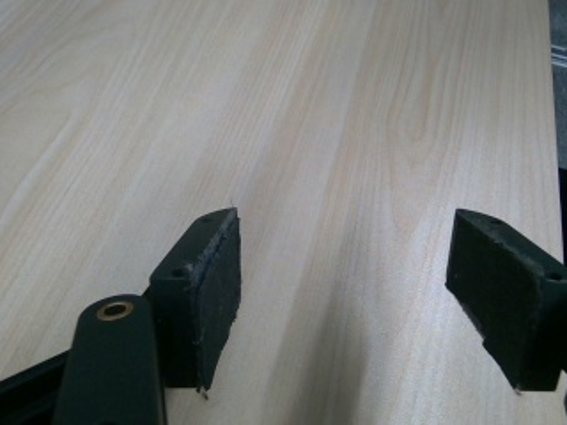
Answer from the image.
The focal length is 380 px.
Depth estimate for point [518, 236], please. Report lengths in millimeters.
79
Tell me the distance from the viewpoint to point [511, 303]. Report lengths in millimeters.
72
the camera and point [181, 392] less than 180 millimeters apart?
Yes
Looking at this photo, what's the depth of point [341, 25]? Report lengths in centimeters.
21.8
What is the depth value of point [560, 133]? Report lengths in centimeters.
106.3
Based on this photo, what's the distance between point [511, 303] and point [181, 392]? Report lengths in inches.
4.2
